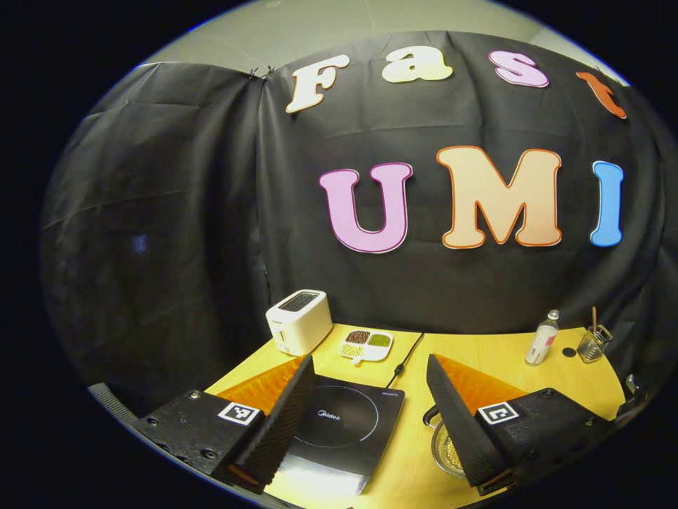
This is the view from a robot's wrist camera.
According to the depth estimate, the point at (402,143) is 52.4cm from the camera.
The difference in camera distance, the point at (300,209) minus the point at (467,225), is 23.9cm.
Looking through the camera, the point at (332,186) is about 66.0cm away.
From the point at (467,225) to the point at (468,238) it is 3.8cm.
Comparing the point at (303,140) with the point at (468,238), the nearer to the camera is the point at (468,238).
